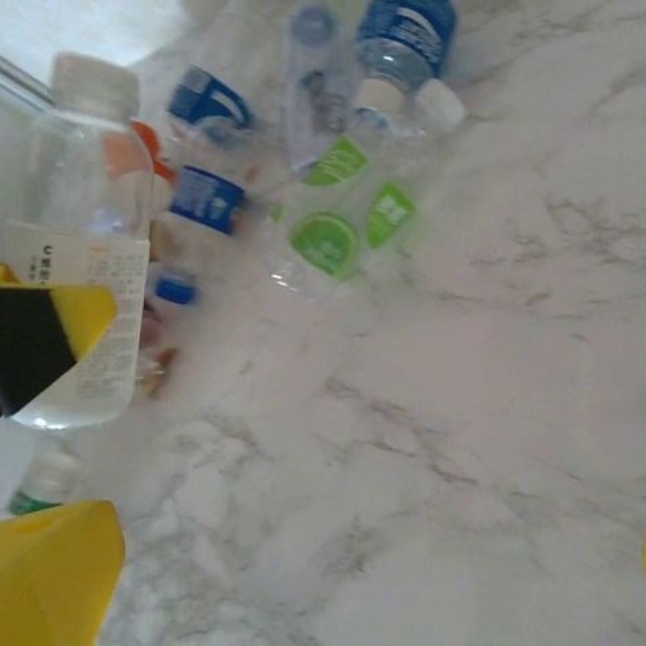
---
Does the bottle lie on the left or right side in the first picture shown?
left
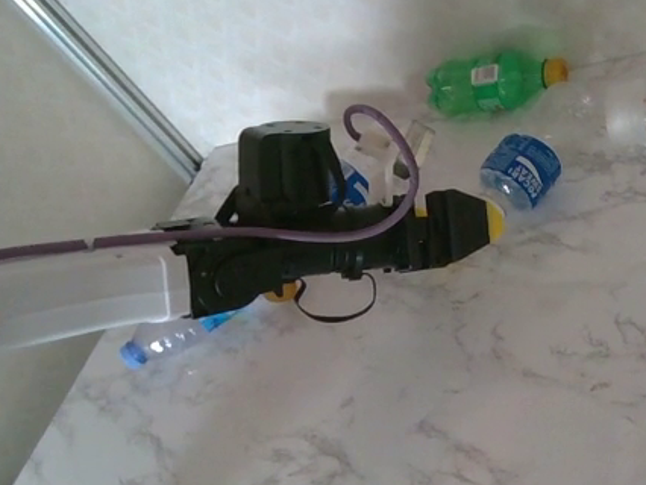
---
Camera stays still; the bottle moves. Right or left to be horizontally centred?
left
